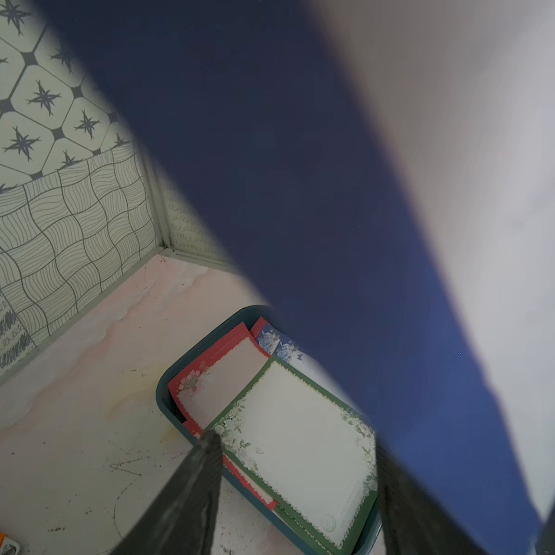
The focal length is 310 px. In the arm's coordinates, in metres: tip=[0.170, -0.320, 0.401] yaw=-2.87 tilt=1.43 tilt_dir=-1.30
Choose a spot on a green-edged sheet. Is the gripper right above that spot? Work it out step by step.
Green-edged sheet: at (303, 442)
Where the gripper would land: below the image
Gap right in the image ≈ 0.008 m
Gap up in the image ≈ 0.197 m
Image right, in the arm's axes = (cos(yaw), sin(yaw)) = (cos(-2.87), sin(-2.87)) = (-0.963, -0.268)
Image up, in the arm's axes = (-sin(yaw), cos(yaw)) = (0.268, -0.963)
Move = gap right * image right + gap up * image up = 0.008 * (-0.963, -0.268) + 0.197 * (0.268, -0.963) = (0.045, -0.192) m
Goal = tip + move = (0.170, -0.320) + (0.045, -0.192) = (0.215, -0.512) m
Distance to move = sqrt(0.045^2 + (-0.192)^2) = 0.197 m
Lined up (within 0.02 m)? 0.197 >= 0.02, so no
